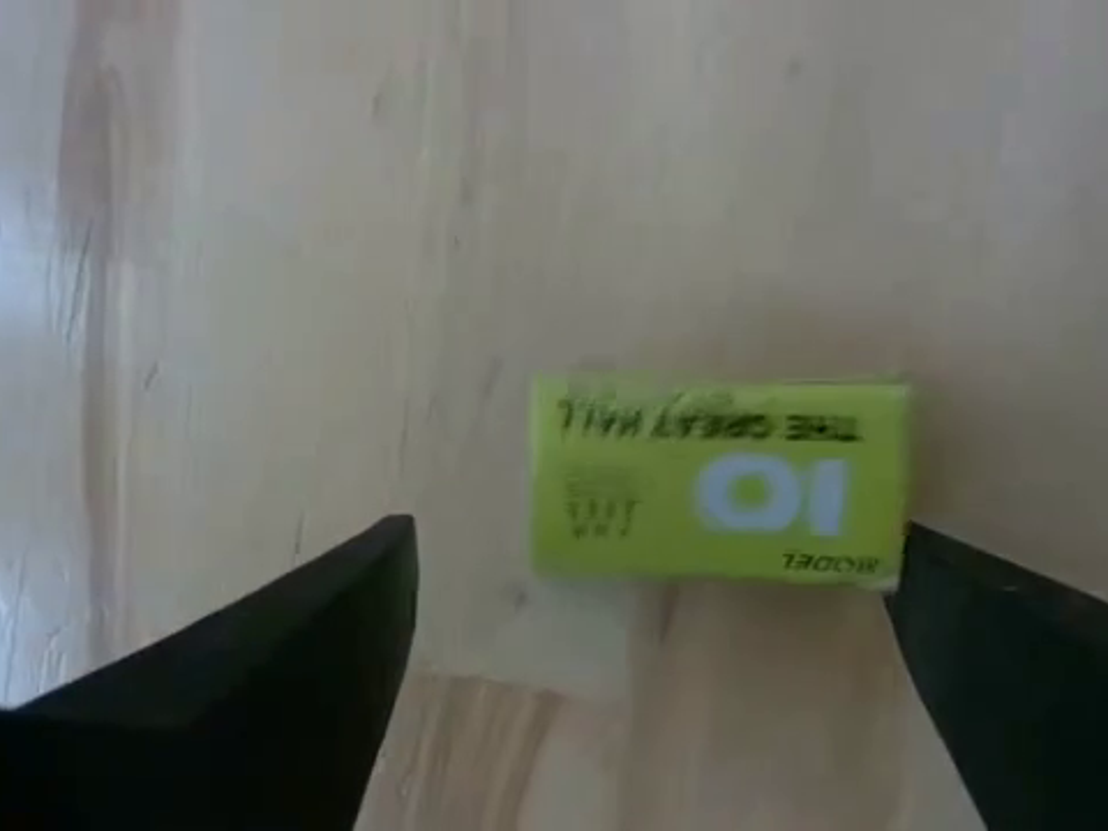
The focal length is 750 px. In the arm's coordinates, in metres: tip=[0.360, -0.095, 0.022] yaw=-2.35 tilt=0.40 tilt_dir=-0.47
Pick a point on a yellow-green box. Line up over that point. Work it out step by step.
Yellow-green box: at (719, 483)
Where the gripper would land: (654, 552)
Gap right in the picture ≈ 0.009 m
Gap up in the picture ≈ 0.011 m
Picture right, in the arm's axes = (cos(yaw), sin(yaw)) = (cos(-2.35), sin(-2.35)) = (-0.703, -0.711)
Picture up, in the arm's axes = (-sin(yaw), cos(yaw)) = (0.711, -0.703)
Move = gap right × picture right + gap up × picture up = 0.009 × (-0.703, -0.711) + 0.011 × (0.711, -0.703) = (0.001, -0.014) m
Target = tip + move = (0.360, -0.095) + (0.001, -0.014) = (0.361, -0.109) m
Distance to move = √(0.001² + (-0.014)²) = 0.014 m
Lined up to begin with (within 0.02 m)? 0.014 < 0.02, so yes
